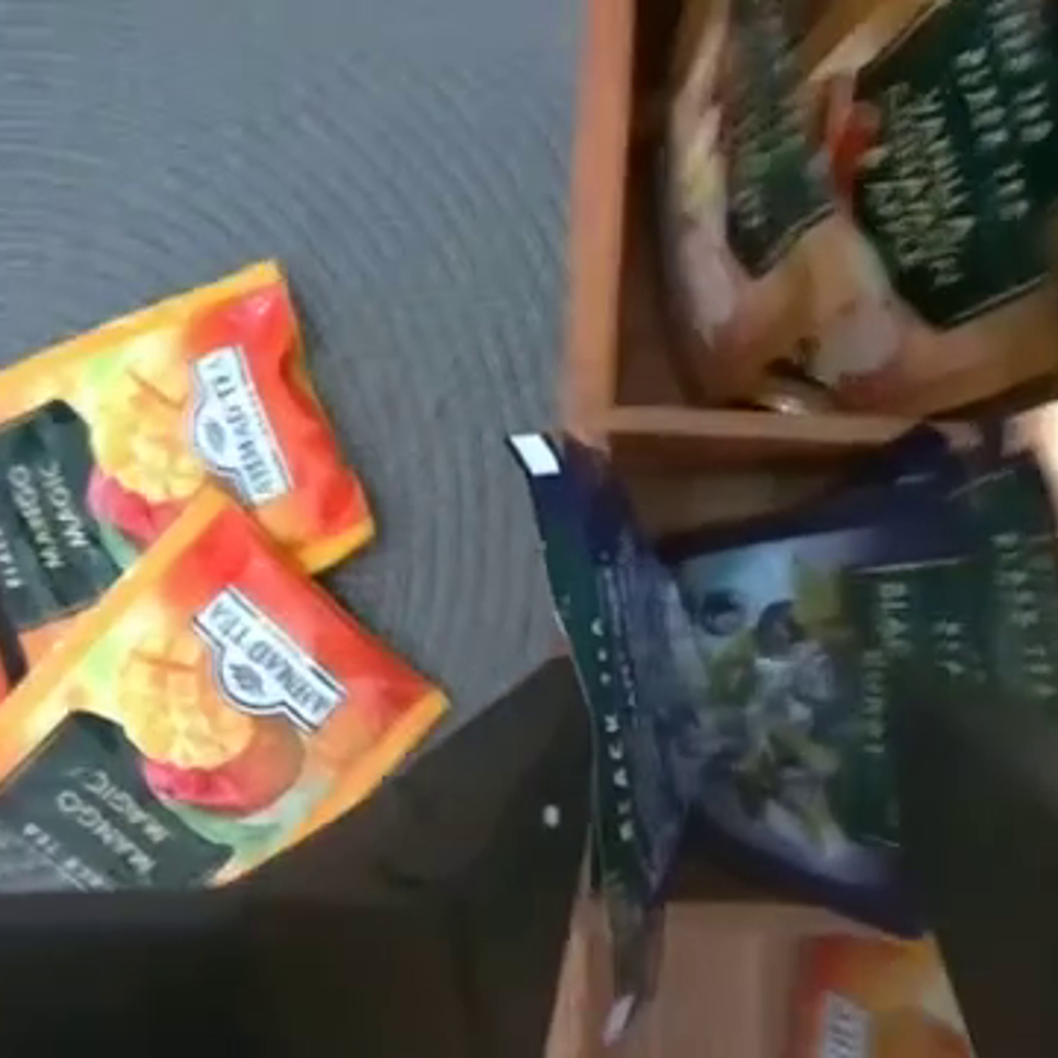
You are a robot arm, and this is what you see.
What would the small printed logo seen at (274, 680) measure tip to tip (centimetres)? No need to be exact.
3cm
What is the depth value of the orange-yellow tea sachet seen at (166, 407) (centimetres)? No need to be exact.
19cm
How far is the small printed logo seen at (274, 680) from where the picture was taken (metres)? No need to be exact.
0.19m
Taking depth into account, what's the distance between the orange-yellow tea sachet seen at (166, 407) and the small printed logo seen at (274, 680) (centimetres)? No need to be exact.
6cm
